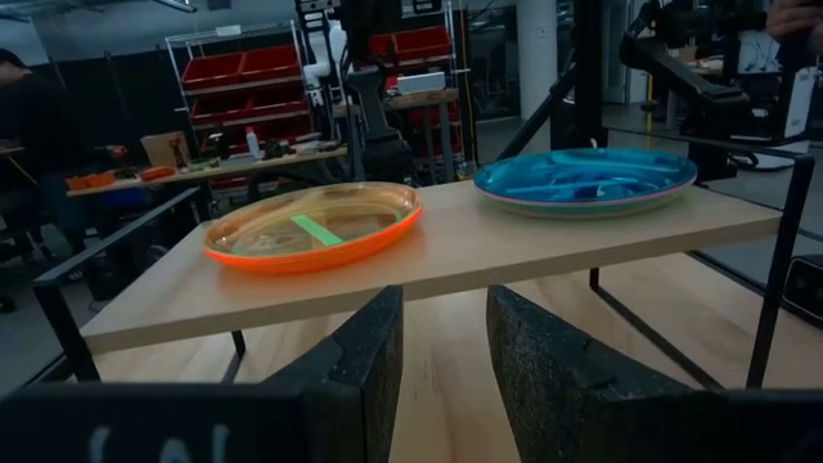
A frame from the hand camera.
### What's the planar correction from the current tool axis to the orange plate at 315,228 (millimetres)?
left by 85 mm, down by 46 mm

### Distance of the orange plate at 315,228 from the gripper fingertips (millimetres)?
222 mm

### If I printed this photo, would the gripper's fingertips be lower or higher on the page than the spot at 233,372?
higher

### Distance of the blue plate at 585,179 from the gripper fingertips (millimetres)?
268 mm

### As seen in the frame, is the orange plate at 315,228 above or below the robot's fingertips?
above

